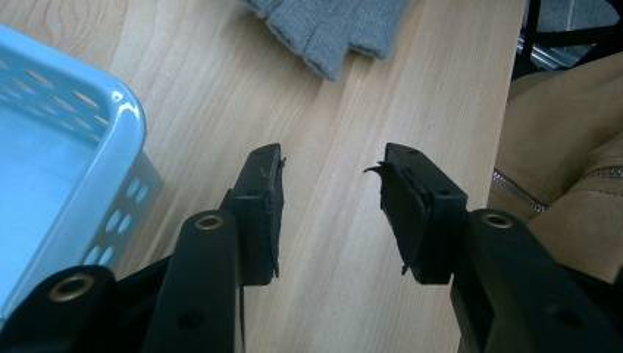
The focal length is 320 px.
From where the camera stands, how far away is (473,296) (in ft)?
0.24

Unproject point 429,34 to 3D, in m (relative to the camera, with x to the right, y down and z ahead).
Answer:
(0.088, -0.103, 0.231)

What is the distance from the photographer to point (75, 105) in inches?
4.37

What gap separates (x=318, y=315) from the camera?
16.5 centimetres

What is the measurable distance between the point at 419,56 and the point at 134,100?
0.19 meters

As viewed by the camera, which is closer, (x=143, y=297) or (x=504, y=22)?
(x=143, y=297)

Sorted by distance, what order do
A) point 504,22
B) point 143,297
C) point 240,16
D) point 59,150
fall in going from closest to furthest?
point 143,297 → point 59,150 → point 240,16 → point 504,22

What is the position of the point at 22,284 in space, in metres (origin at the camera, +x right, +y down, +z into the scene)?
(-0.067, 0.025, 0.073)

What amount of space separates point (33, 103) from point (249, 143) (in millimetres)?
95

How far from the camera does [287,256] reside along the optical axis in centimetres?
16.9

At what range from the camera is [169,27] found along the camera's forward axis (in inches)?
7.45

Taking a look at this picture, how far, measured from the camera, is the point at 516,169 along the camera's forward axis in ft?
0.78

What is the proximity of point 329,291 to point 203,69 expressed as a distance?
0.476 ft

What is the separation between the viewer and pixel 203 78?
0.18 metres

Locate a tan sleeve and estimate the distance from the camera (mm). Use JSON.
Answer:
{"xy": [573, 147], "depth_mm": 233}

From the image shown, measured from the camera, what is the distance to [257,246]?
0.270 ft

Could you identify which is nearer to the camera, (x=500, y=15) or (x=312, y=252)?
(x=312, y=252)

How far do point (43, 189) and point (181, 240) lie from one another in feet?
0.43
